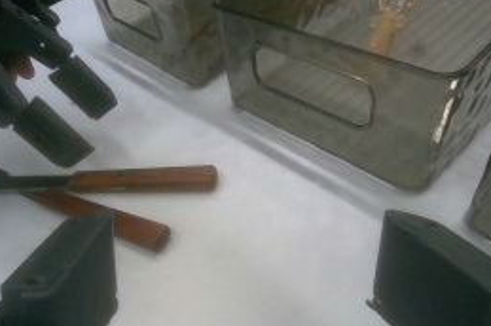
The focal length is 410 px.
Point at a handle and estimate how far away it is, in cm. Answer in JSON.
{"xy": [190, 177], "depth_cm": 25.4}
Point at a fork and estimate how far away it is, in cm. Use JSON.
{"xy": [139, 230], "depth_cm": 23.3}
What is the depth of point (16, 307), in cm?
6.4
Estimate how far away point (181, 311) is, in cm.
20.8
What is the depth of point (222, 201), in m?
0.250
